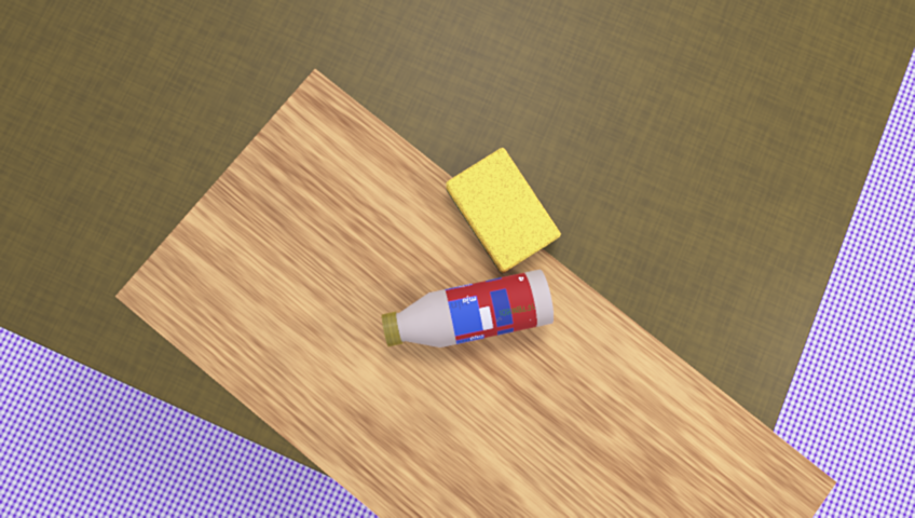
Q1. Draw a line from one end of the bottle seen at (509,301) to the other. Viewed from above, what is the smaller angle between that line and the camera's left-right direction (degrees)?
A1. 12

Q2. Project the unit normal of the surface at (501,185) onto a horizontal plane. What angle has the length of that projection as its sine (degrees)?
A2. 0

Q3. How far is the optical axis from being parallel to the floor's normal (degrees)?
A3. 6

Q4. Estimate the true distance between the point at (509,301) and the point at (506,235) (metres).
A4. 0.067

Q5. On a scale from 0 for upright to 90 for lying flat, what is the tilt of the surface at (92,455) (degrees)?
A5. 90

